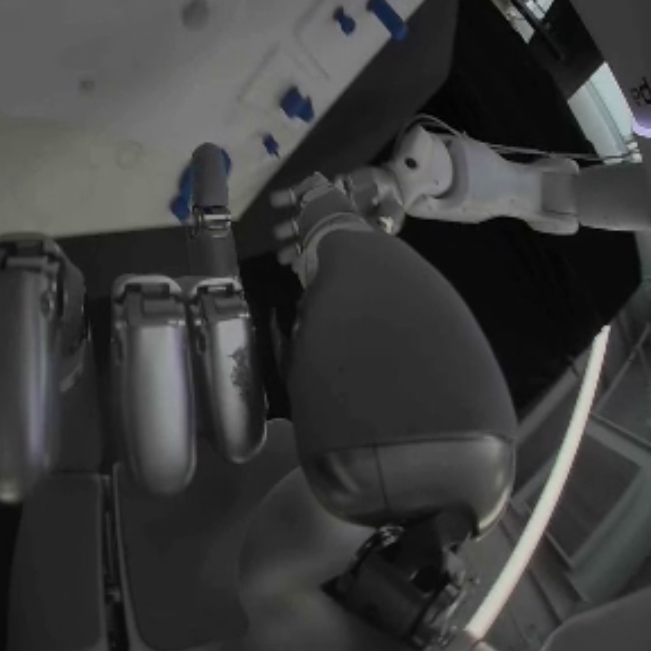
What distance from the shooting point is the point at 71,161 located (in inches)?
5.69

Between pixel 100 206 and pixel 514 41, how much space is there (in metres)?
1.702

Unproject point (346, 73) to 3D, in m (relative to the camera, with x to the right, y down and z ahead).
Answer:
(0.035, -0.238, 0.313)

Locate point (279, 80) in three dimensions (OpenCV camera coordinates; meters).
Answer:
(-0.038, -0.182, 0.242)

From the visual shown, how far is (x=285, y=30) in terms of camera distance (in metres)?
0.197

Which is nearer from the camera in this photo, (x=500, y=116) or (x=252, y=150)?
(x=252, y=150)

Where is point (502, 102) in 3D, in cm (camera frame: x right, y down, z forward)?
(90.0, -79.2, 119.0)

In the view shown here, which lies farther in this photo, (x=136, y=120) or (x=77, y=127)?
(x=136, y=120)

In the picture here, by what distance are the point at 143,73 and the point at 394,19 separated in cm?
22.7

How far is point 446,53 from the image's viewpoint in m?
0.497

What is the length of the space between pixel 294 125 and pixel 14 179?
11.86 inches

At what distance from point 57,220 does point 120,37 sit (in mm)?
141

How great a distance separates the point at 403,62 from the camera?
1.318 feet

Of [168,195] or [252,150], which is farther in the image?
[252,150]

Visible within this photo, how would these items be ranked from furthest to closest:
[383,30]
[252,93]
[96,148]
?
[383,30], [252,93], [96,148]

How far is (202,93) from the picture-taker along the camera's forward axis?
0.188 m

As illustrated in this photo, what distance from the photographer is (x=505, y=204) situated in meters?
0.484

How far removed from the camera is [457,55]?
115.6 cm

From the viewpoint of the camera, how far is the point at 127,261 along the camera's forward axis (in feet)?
1.004

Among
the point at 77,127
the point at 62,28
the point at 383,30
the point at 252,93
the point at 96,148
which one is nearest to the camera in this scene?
the point at 62,28

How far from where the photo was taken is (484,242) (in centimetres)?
124.4

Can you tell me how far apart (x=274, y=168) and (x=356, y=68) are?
15.4cm

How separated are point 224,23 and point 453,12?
0.442 m
